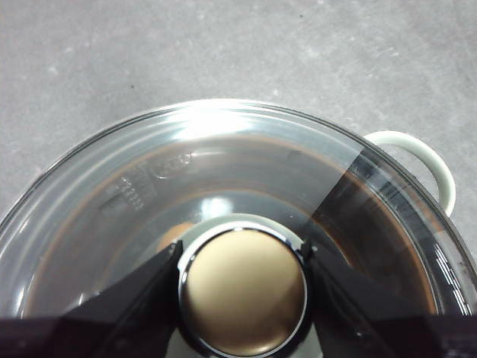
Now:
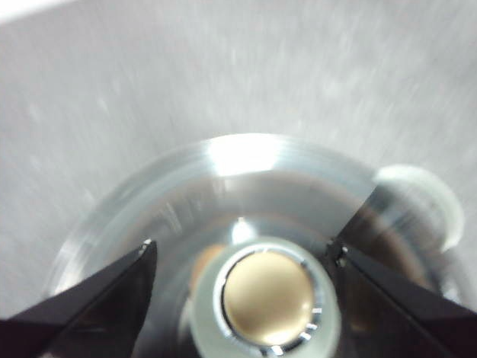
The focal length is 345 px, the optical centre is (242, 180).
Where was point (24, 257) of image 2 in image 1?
out of view
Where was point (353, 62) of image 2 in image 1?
[331, 26]
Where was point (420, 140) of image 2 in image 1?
[401, 109]
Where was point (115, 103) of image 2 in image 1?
[68, 70]
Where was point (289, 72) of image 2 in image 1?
[263, 37]
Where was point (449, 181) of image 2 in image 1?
[430, 152]
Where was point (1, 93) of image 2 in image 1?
out of view
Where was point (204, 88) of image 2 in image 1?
[170, 54]
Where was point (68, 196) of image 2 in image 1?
[16, 176]
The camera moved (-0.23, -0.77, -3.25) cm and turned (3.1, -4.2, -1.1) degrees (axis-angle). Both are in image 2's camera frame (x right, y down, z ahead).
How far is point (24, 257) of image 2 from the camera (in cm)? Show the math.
In image 1: out of view, so can't triangulate
Depth by eye ~ 36.6 cm
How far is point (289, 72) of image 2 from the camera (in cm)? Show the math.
In image 1: (263, 37)
Lens distortion: small
With the camera's turn undone = (263, 37) rotated by (-3.1, 4.2, 1.1) degrees = (290, 58)
Shift in y = 58 - 72 = -14 px
Pixels from centre = 58 - 180 = -122 px
Depth = (focal length * move down - pixels from centre * move ahead) / shift = (345 * (-0.77) - (-122) * (-3.25)) / (-14) = (-265.65 - 396.5) / (-14) = -662.15 / (-14) = 47.3 cm
